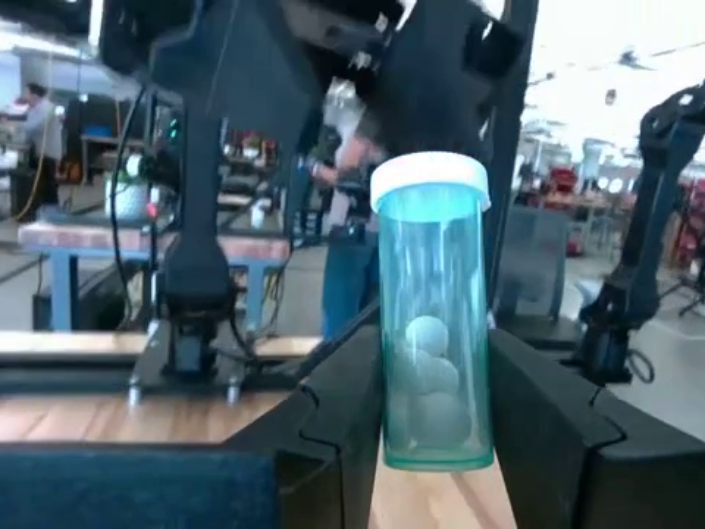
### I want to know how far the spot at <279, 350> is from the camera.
Around 649 mm

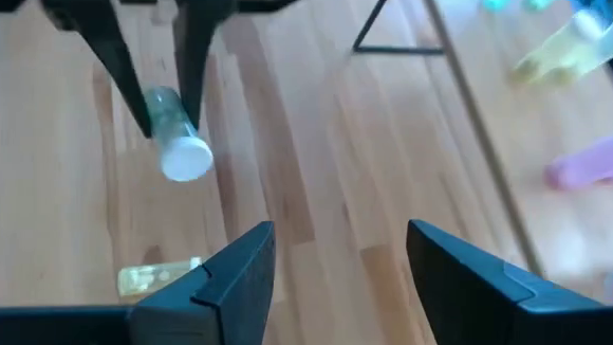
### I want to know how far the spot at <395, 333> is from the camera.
Around 342 mm

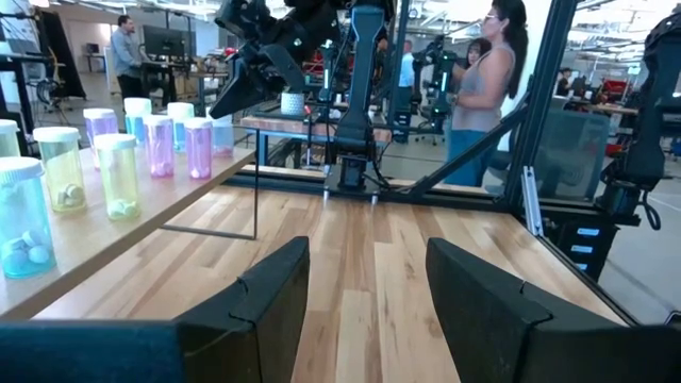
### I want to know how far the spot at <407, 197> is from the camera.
Around 764 mm

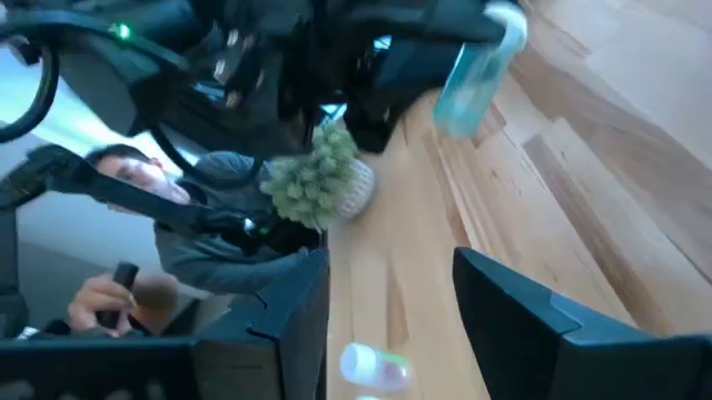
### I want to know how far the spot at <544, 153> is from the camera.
Around 338 mm

